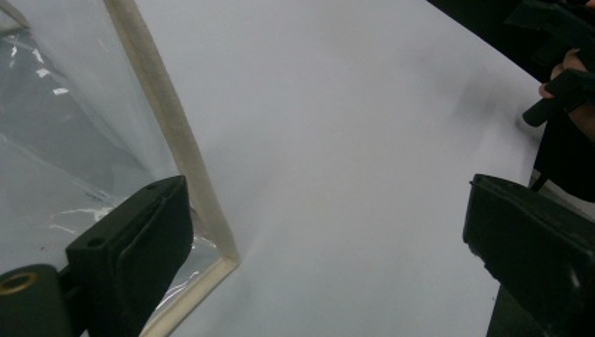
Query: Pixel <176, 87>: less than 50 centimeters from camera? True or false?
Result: true
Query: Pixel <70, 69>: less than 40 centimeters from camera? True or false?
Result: true
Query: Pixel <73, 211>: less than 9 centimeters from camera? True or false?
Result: false
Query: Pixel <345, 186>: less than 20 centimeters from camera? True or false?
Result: false
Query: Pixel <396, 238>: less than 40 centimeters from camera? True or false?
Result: true
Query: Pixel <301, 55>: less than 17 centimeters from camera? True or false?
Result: false
